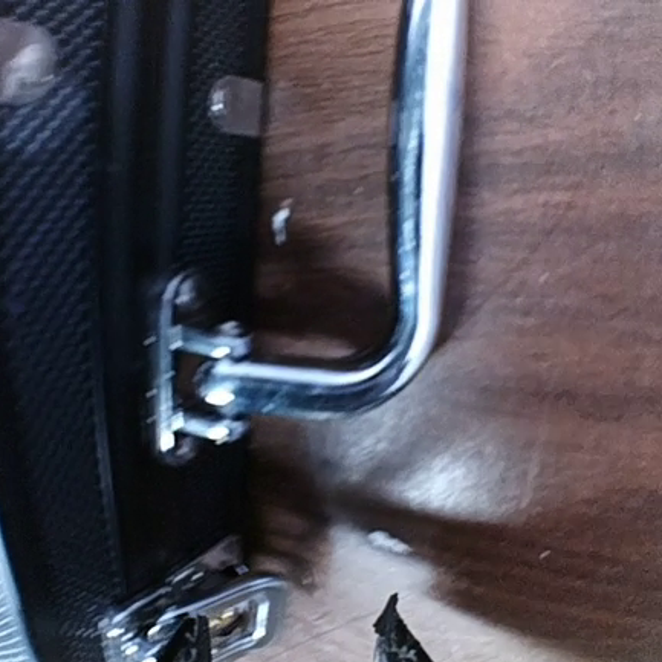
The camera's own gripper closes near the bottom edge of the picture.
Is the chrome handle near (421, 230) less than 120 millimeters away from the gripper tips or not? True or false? True
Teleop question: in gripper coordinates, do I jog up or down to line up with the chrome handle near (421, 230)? Up
